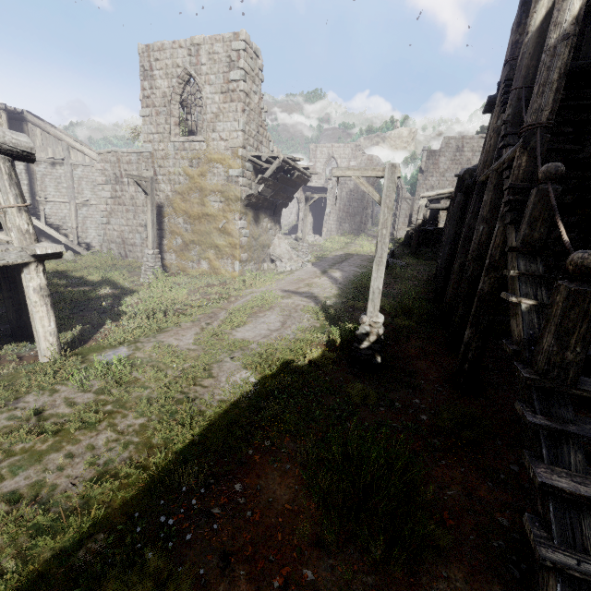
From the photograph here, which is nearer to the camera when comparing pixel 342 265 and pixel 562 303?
pixel 562 303

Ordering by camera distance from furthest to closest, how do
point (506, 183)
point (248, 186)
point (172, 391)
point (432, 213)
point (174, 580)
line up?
1. point (432, 213)
2. point (248, 186)
3. point (506, 183)
4. point (172, 391)
5. point (174, 580)

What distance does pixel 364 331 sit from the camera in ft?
24.2

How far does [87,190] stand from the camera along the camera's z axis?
76.7ft

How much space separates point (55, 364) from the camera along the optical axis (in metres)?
6.15

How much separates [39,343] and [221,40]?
48.6 ft

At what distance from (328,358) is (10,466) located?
5992mm

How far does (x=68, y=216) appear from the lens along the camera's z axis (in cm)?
2339

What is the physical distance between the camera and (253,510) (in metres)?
3.65

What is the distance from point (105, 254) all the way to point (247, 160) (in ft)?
37.9

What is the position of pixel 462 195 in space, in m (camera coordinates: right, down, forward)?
(6.91, -4.15, 12.25)

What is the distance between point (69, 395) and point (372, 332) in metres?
6.43

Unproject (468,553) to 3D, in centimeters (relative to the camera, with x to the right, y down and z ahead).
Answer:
(191, 285, 326)

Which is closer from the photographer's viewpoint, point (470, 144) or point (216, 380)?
point (216, 380)

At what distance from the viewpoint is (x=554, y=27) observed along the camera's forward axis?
4961 mm

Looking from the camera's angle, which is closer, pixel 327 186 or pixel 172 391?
pixel 172 391

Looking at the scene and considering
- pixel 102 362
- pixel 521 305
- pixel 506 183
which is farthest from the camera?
pixel 102 362

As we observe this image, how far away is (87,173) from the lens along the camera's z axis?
2317cm

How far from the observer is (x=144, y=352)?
722 centimetres

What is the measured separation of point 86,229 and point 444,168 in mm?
35203

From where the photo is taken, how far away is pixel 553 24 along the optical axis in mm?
4980

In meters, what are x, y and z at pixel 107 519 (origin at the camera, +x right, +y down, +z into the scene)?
(-2.16, 2.57, 3.39)

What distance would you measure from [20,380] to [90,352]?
1.46 metres
